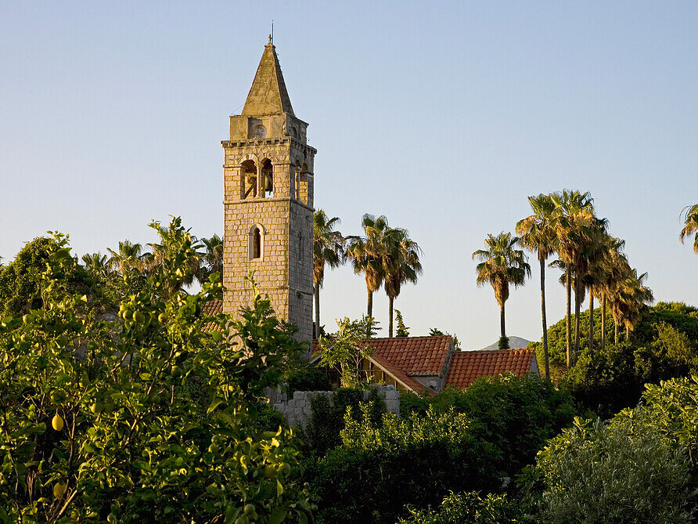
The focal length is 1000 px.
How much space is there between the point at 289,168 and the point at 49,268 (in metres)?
30.6

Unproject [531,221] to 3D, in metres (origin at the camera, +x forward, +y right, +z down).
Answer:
(47.32, 8.64, -1.92)

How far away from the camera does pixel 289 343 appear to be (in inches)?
327

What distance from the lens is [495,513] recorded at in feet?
55.1

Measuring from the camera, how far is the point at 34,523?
8.19 m

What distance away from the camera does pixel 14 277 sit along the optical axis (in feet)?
125

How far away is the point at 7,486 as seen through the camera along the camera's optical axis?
27.9ft

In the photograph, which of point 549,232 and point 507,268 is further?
point 507,268

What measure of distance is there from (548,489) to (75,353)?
34.1 feet

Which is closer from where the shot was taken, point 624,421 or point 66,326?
point 66,326

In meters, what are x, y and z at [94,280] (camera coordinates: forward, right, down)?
(10.00, -2.54, 0.18)

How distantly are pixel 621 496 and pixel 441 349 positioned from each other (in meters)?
25.1

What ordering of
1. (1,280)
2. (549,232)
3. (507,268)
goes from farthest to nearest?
(507,268) → (549,232) → (1,280)

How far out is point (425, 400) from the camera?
99.3 ft

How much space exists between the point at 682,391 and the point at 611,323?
54.8 meters

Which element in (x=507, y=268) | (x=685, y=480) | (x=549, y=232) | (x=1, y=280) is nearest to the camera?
(x=685, y=480)

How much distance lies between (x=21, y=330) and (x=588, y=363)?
36942mm

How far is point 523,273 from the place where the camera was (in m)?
54.9

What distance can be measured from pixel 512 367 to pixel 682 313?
3690 cm

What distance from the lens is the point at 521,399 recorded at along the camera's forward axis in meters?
29.3

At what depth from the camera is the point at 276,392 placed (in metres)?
28.1

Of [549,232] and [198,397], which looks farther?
[549,232]

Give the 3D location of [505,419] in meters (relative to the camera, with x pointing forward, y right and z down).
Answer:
(28.16, 4.39, 4.43)
